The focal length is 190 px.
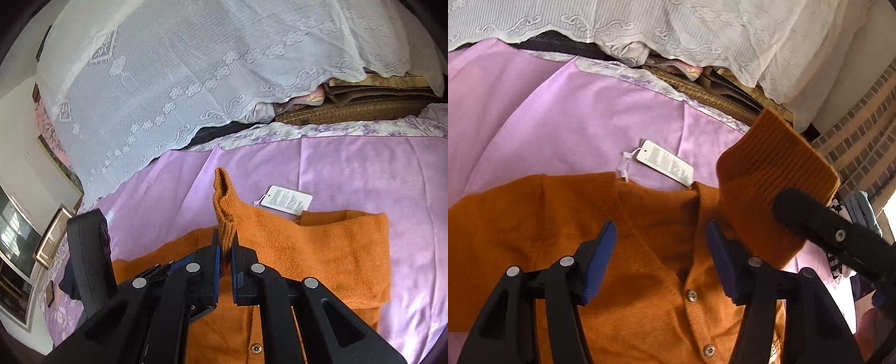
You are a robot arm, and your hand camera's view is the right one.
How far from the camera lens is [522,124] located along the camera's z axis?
174 millimetres

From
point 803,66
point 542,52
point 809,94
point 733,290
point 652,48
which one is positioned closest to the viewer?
point 733,290

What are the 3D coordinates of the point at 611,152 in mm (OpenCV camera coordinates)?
(-77, -38, 240)

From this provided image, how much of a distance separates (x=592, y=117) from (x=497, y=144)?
139 mm

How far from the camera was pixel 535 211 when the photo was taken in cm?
13.5

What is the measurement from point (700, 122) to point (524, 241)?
13.19 inches

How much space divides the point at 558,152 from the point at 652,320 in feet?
0.667

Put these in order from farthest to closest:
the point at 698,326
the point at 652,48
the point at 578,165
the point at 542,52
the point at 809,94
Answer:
the point at 809,94
the point at 652,48
the point at 542,52
the point at 578,165
the point at 698,326

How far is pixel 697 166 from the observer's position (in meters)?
0.306

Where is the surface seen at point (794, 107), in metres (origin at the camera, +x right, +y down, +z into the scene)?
(0.482, -0.283, 0.600)

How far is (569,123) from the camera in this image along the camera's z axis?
224mm

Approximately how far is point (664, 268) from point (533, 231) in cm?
12.1

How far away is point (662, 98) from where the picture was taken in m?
0.329

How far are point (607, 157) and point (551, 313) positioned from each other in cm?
20.6

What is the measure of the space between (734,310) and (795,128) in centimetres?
75.4

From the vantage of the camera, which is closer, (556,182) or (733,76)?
(556,182)

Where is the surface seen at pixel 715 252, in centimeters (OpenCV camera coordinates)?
(2.5, 4.0, 10.2)

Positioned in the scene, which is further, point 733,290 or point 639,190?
point 639,190

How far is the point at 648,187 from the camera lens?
23.9cm

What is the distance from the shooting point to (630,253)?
0.159 m

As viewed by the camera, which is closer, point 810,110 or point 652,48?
point 652,48

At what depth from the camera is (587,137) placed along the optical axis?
230mm

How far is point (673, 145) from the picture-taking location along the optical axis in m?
0.298
